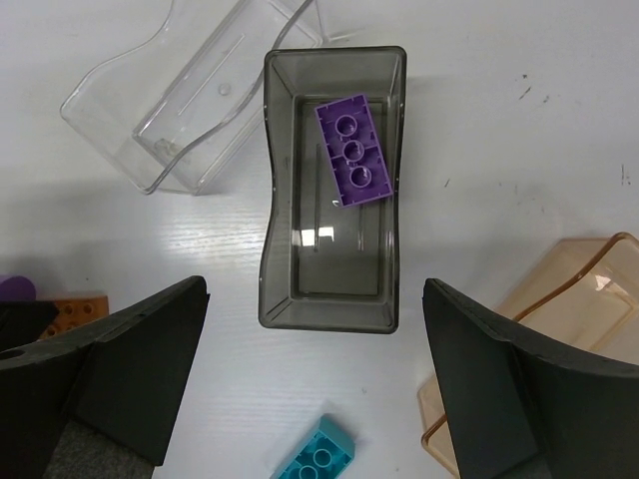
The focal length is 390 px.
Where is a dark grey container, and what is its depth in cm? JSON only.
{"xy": [329, 268], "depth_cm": 28.5}
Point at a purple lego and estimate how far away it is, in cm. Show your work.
Pixel: (346, 125)
Edges: (339, 99), (368, 200)
Apparent span = √((368 - 339)² + (200 - 99)²) = 105 px
True span ≈ 6.3 cm
Depth = focal length · true span / apparent span = 390 · 6.3 / 105 = 23.4 cm
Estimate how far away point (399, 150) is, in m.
0.228
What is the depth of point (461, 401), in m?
0.105
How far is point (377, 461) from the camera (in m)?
0.284
